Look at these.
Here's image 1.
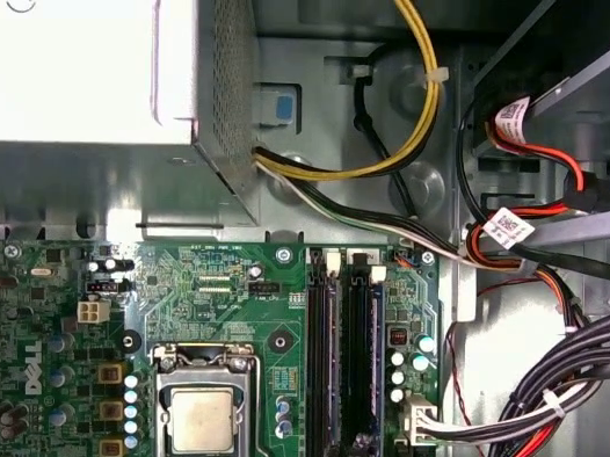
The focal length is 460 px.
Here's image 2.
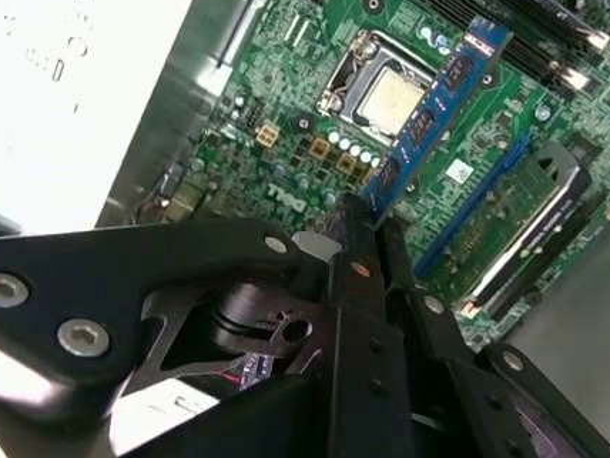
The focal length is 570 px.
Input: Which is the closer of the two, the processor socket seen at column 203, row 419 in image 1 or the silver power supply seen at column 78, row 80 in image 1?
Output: The silver power supply.
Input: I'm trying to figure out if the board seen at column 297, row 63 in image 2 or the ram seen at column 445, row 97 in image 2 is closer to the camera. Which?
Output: The ram is nearer the lens.
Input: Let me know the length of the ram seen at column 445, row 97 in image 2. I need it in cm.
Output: It comes to about 5.8 cm.
